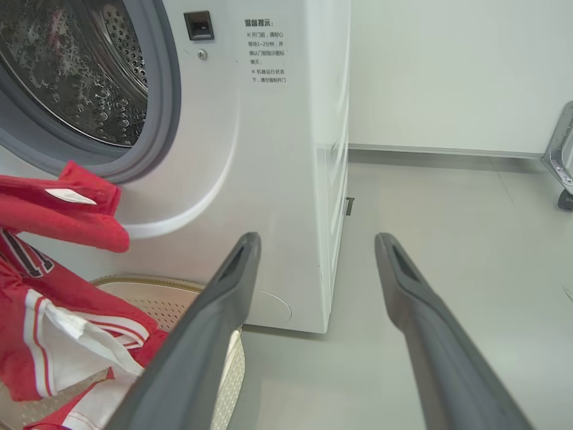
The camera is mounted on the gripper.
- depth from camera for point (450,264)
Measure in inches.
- Around 23.4 in
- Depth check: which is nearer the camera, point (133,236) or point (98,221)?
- Point (98,221)
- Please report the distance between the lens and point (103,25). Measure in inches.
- Around 23.9 in
